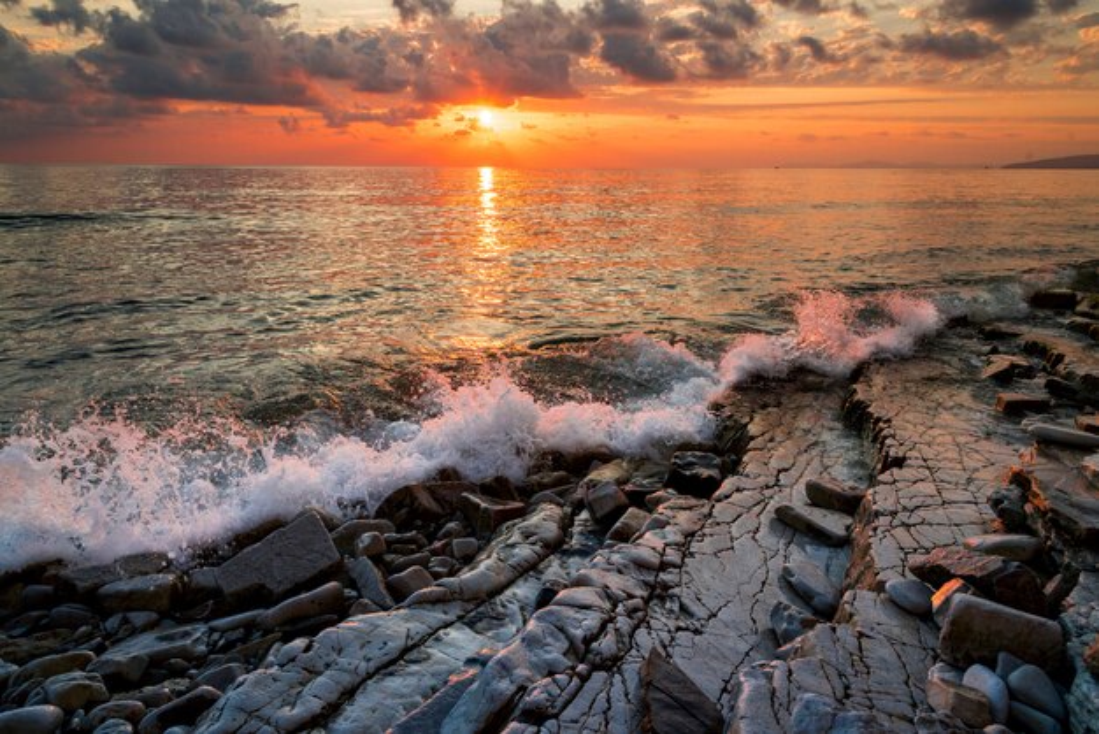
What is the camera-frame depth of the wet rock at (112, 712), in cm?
360.5
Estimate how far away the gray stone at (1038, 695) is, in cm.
286.1
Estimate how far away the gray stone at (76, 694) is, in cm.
375.4
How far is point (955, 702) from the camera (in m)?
2.777
